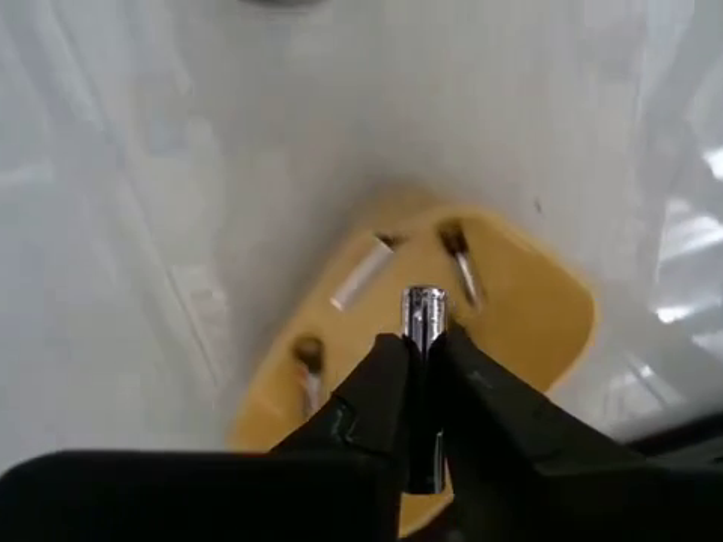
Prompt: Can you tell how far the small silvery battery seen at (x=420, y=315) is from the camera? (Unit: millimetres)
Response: ~102 millimetres

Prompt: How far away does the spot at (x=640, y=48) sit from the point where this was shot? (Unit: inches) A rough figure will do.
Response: ~9 inches

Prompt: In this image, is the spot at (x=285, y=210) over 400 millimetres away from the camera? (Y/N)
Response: N

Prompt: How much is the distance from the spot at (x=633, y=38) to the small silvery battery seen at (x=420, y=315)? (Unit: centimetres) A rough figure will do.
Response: ~19 centimetres

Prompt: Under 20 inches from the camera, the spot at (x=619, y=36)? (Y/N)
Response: Y

